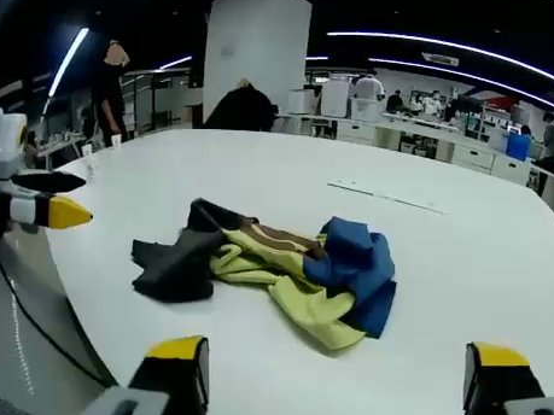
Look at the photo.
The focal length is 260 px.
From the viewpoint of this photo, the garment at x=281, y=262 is 29 cm away.
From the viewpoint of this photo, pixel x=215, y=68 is 286 cm away.
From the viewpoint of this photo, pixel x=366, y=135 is 225 cm away.
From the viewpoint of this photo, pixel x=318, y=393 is 16 cm away.
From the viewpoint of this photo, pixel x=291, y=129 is 290 cm away.
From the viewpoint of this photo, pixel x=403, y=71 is 496 cm away.
